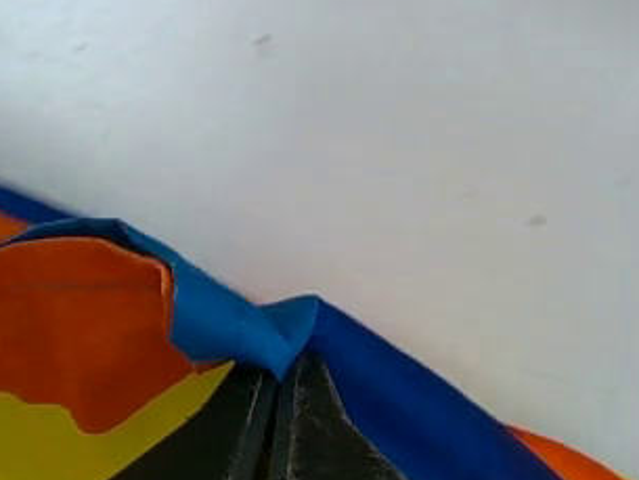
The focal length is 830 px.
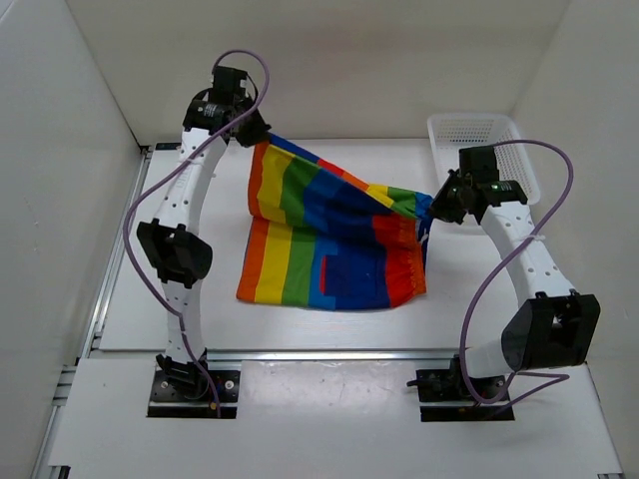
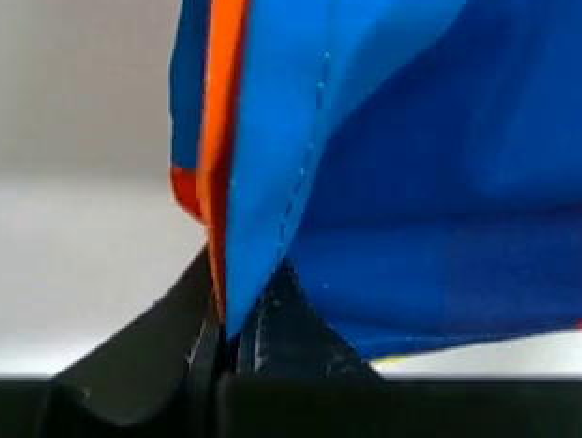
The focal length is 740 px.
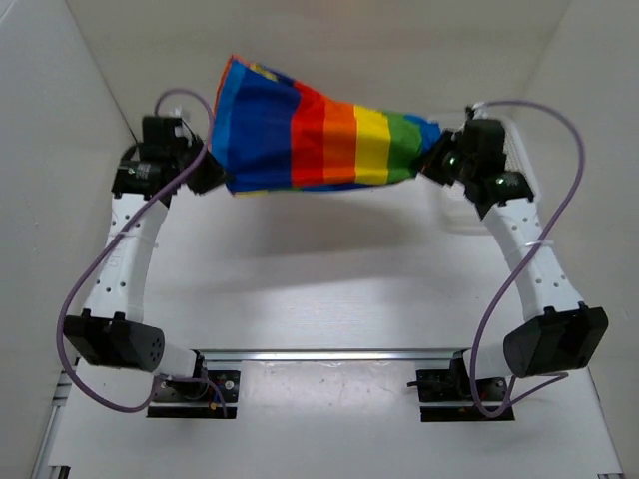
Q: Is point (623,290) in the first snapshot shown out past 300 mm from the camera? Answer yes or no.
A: Yes.
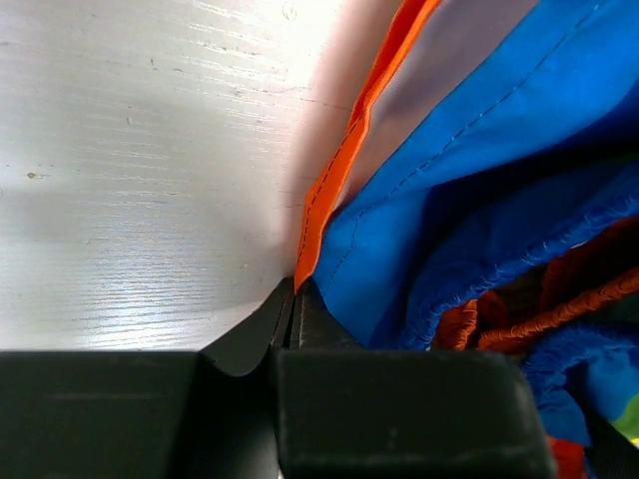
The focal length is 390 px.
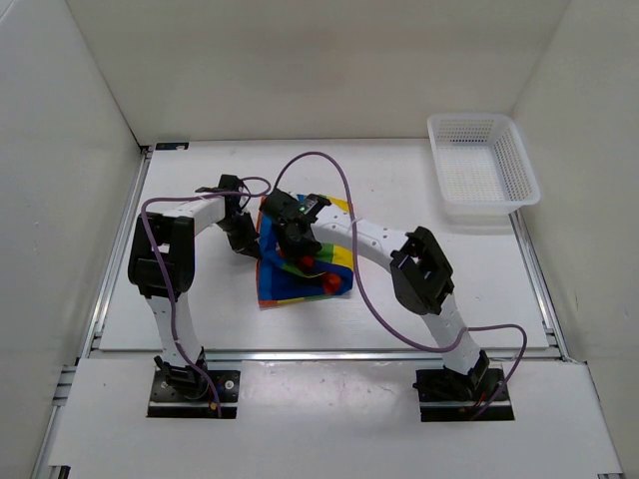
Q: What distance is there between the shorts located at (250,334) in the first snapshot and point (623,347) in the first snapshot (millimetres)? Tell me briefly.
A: 477 mm or so.
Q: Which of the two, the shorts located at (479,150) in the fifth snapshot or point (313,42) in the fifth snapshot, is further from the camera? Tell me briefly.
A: The shorts located at (479,150) in the fifth snapshot, it's more distant.
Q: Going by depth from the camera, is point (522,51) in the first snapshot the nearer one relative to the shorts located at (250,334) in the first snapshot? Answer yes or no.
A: No.
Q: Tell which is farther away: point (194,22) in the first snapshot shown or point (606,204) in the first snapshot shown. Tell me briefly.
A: That would be point (606,204) in the first snapshot shown.
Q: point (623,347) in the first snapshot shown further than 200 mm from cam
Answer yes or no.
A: Yes.
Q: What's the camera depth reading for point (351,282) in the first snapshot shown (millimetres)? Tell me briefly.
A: Depth: 448 mm.
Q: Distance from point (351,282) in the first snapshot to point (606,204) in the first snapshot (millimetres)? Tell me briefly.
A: approx 189 mm
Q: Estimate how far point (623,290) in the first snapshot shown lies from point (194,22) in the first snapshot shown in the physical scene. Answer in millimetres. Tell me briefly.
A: It comes to 334 mm.
